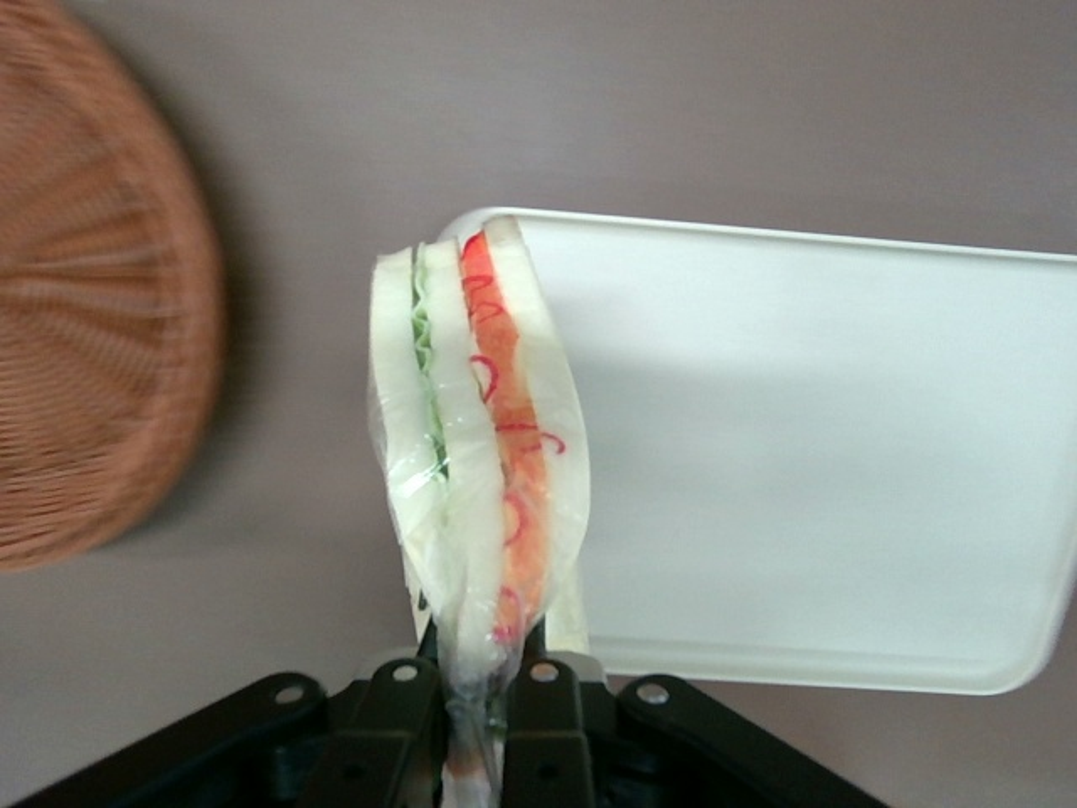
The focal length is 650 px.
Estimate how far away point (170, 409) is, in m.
0.301
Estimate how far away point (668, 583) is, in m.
0.388
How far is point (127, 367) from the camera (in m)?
0.342
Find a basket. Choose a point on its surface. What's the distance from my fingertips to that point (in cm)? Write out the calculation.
Where the fingertips would meet: pixel (494, 622), depth ~ 16.3 cm
Basket: pixel (110, 268), depth ~ 32.7 cm
Ahead = object depth - fingertip depth = 32.7 - 16.3 = 16.4 cm
Right of the fingertips ~ -20.6 cm
Down from the fingertips ~ -12.5 cm
Distance = sqrt(ahead**2 + right**2 + down**2) = sqrt(16.4**2 + (-20.6)**2 + (-12.5)**2) = 29.1 cm
